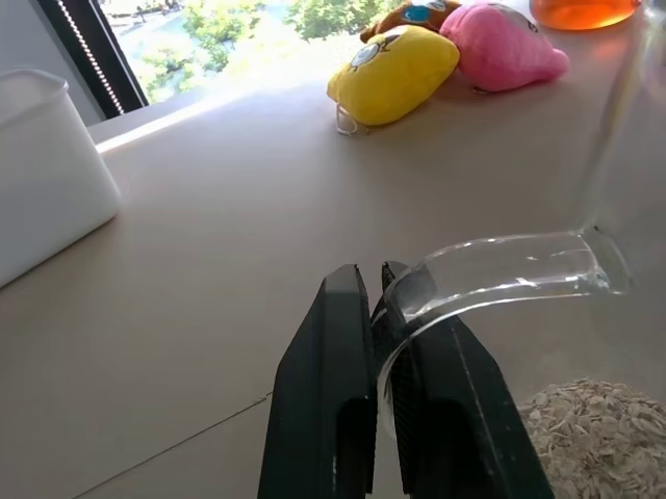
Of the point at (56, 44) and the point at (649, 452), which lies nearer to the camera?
point at (649, 452)

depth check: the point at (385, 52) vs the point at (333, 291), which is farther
point at (385, 52)

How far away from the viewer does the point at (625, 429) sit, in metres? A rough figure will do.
0.13

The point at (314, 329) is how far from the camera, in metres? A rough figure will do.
0.07

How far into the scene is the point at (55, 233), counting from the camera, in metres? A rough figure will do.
0.27

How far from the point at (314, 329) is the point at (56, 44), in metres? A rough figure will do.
0.79

